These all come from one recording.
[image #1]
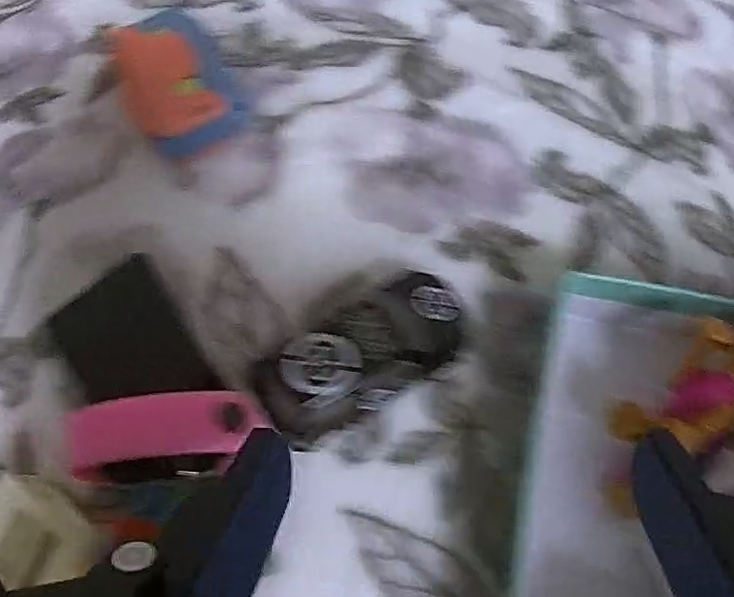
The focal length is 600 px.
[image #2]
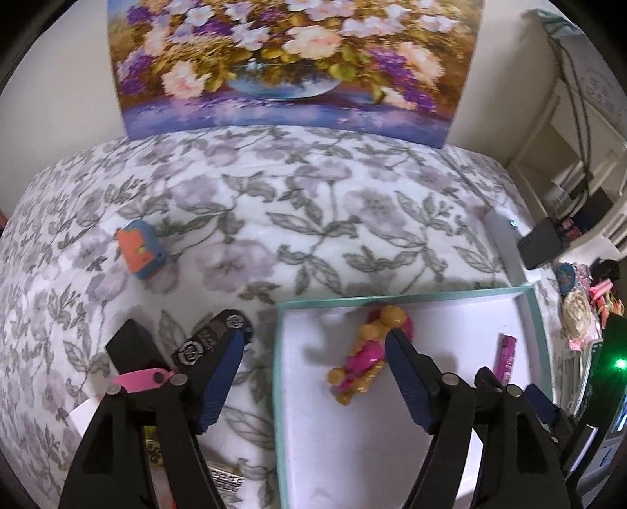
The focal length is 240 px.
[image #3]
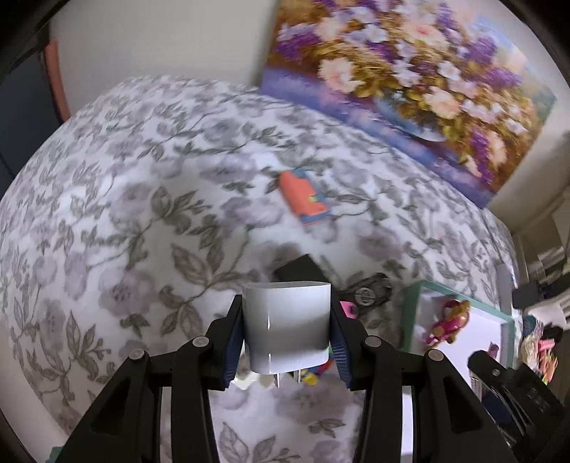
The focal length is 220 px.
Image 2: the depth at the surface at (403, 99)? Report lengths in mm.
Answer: About 283 mm
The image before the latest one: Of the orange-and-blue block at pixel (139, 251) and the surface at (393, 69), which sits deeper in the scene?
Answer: The surface at (393, 69)
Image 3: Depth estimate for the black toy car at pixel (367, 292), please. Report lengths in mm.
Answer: About 196 mm
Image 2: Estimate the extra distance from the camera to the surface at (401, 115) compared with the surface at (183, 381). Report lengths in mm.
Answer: About 239 mm
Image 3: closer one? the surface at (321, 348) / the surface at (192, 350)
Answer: The surface at (192, 350)
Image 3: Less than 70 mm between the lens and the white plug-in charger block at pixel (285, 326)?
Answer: No
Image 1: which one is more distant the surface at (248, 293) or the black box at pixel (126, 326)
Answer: The surface at (248, 293)
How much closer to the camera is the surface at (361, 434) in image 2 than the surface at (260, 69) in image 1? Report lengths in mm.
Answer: 82 mm
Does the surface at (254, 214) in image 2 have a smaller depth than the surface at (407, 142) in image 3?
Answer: Yes
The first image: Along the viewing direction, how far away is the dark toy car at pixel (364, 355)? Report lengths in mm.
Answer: About 171 mm
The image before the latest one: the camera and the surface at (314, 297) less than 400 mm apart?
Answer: Yes
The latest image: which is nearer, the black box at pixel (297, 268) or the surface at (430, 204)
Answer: The black box at pixel (297, 268)
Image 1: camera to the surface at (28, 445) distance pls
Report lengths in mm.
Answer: About 184 mm
